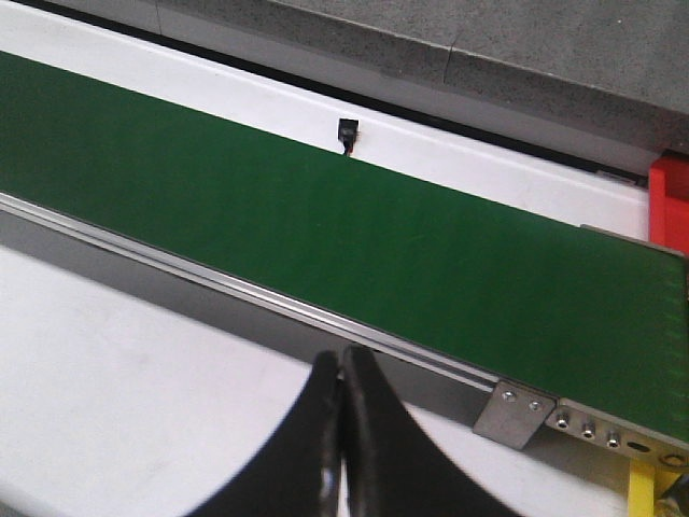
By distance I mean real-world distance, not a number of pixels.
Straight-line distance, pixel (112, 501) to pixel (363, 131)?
412 mm
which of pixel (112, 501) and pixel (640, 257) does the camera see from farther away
pixel (640, 257)
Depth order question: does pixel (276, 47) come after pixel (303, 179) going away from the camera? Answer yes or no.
yes
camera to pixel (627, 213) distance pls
518 mm
